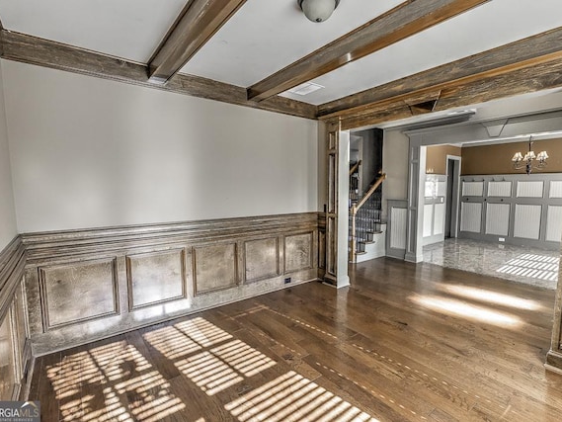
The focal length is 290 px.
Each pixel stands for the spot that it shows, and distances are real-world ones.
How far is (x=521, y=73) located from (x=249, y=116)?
2.85 m

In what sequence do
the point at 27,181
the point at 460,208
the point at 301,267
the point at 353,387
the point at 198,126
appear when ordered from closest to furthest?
1. the point at 353,387
2. the point at 27,181
3. the point at 198,126
4. the point at 301,267
5. the point at 460,208

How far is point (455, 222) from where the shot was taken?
8.09 metres

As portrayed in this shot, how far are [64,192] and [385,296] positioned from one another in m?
3.78

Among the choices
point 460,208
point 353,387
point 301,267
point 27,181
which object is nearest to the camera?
point 353,387

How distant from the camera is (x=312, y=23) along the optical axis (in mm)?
2150

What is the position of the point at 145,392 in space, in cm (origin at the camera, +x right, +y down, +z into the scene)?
(-98, 132, 216)

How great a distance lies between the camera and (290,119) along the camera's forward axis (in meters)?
4.20

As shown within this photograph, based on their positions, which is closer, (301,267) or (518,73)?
(518,73)

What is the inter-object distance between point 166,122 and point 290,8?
1819 millimetres

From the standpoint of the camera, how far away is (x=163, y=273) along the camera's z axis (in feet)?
10.7

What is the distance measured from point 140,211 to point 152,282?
2.57ft

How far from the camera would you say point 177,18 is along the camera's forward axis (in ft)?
7.07

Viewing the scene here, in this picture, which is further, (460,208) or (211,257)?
(460,208)

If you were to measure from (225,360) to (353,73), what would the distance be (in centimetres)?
307

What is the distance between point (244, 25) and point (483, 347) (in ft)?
11.3

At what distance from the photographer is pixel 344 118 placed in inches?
160

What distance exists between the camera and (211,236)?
3.59 metres

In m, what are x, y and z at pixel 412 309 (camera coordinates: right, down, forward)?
(1.59, 1.19, 3.44)

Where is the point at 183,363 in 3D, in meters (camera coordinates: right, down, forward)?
(-0.83, 1.29, 2.51)

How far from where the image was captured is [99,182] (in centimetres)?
284

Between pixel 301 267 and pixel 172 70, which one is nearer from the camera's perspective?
pixel 172 70

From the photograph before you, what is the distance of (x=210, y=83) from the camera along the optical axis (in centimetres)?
339
